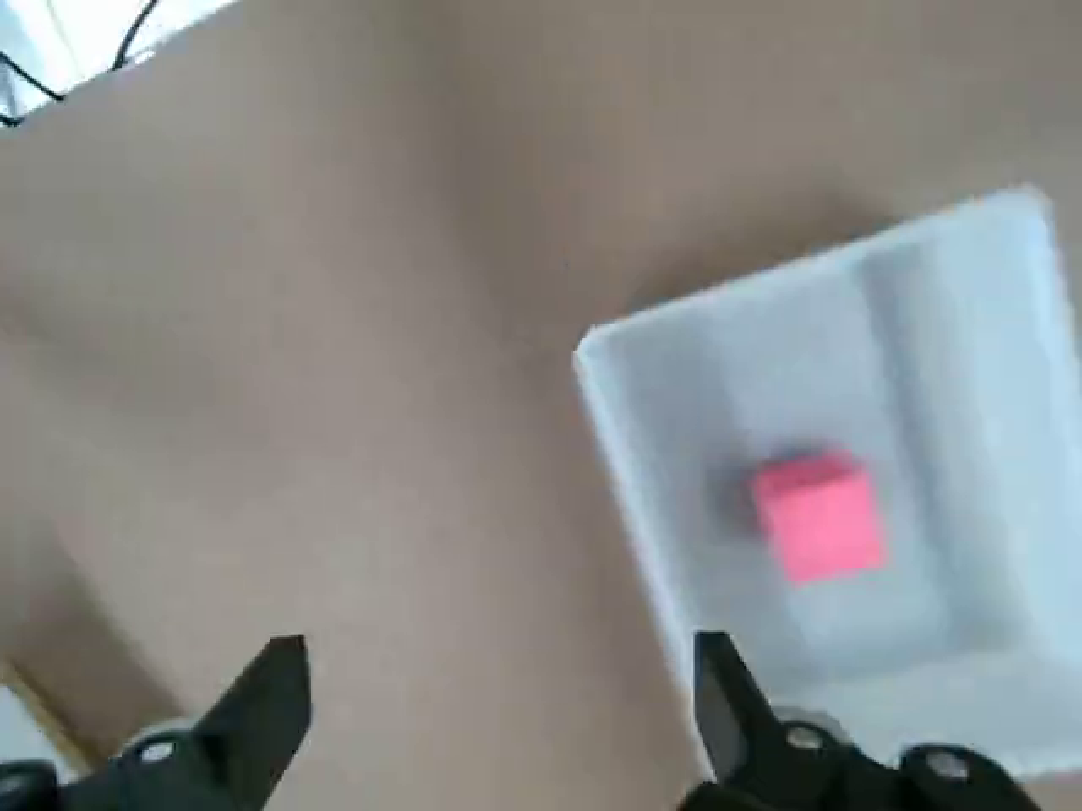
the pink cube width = 7 cm
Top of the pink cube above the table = 6 cm
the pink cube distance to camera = 40 cm
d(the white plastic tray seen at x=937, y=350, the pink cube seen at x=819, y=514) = 14 cm
